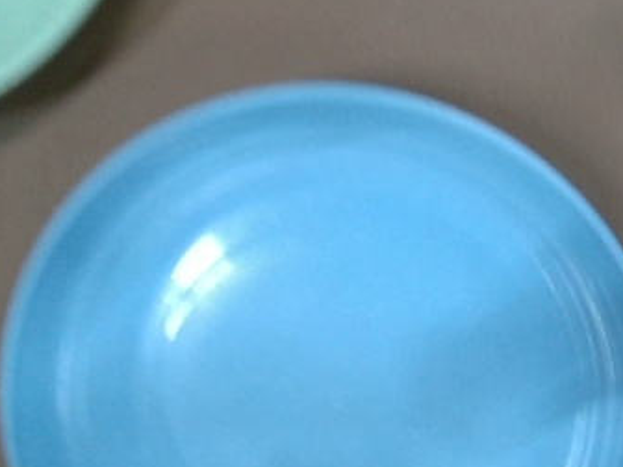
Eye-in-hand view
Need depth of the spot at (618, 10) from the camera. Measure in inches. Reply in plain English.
The spot at (618, 10) has a depth from the camera of 8.4 in.
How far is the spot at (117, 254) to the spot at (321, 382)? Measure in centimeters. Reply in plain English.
The straight-line distance between the spot at (117, 254) and the spot at (321, 382) is 7.8 cm.
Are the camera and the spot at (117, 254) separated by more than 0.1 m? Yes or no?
Yes.
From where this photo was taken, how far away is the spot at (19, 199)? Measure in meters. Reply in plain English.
Measured from the camera, the spot at (19, 199) is 0.254 m away.
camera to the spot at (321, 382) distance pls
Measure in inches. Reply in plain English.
The camera sees the spot at (321, 382) at a depth of 9.5 in.
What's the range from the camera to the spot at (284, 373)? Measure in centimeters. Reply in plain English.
Measured from the camera, the spot at (284, 373) is 24.4 cm away.
